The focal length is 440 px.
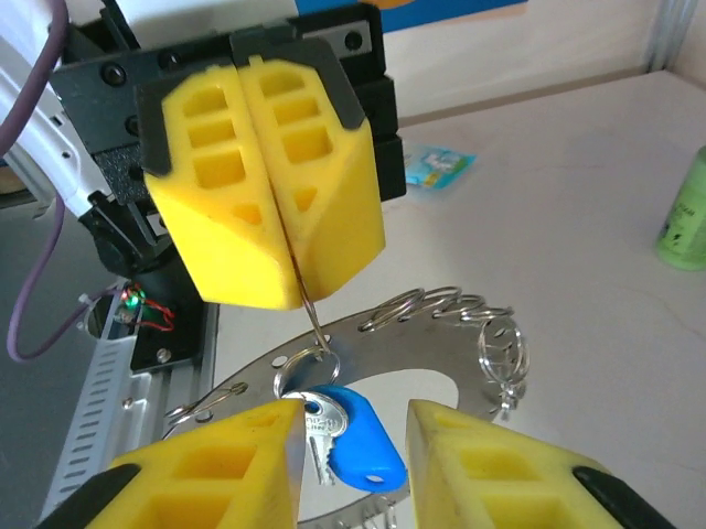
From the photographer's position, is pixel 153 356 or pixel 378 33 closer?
pixel 378 33

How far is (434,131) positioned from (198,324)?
44.1cm

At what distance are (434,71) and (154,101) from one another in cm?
65.7

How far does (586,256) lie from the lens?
1.421ft

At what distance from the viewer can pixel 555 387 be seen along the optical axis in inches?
13.49

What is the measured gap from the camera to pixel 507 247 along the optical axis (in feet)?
1.51

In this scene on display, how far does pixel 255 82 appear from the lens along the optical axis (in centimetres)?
10.6

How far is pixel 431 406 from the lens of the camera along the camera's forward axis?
0.280 feet

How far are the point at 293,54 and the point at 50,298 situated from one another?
0.54m

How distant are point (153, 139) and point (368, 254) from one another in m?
0.06

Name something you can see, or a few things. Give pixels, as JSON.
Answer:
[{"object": "keyring", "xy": [470, 302]}]

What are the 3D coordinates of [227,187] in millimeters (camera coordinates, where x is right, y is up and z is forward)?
(-25, 15, 87)

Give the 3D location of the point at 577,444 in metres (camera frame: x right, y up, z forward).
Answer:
(0.163, -0.130, 0.309)

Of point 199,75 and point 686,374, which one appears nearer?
point 199,75

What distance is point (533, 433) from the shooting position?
32.0 centimetres

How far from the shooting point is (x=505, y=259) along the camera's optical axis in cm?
44.7

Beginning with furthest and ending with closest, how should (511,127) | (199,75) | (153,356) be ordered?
(511,127)
(153,356)
(199,75)

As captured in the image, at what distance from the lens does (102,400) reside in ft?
1.32
